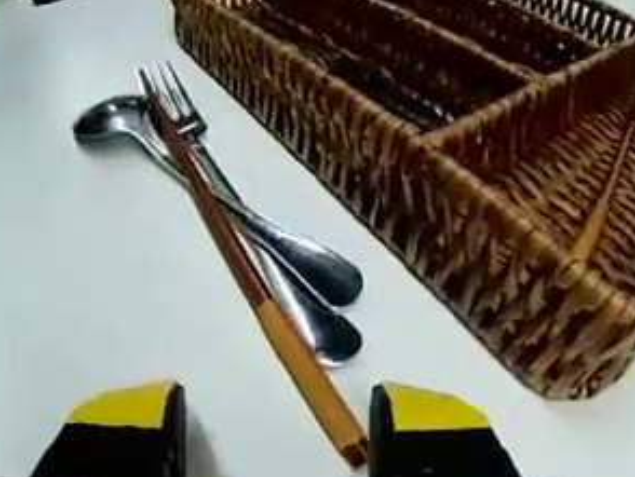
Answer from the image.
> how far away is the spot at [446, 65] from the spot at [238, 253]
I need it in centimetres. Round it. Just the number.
14
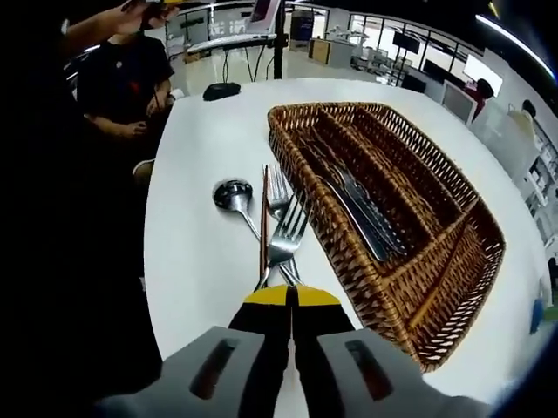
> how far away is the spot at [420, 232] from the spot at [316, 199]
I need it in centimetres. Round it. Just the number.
11
